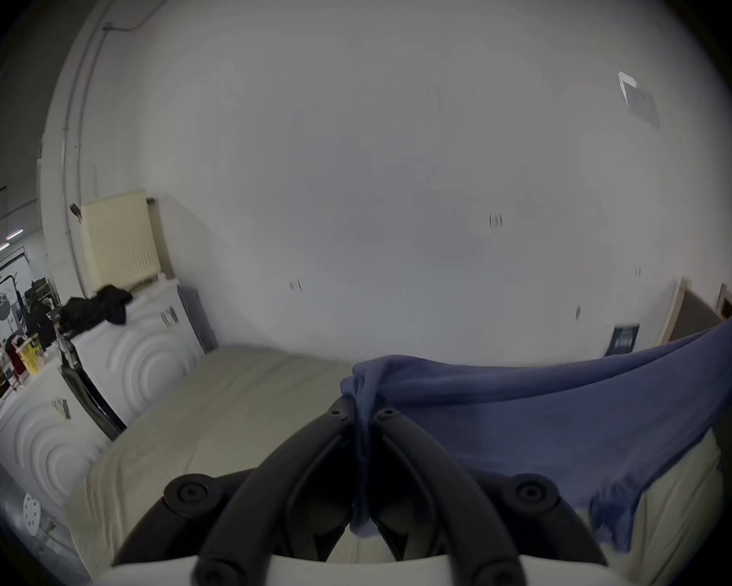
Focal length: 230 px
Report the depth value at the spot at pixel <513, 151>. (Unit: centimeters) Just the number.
48
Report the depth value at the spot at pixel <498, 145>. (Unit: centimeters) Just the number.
49
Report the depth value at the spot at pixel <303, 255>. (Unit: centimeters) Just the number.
76
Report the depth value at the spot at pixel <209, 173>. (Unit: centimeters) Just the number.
73
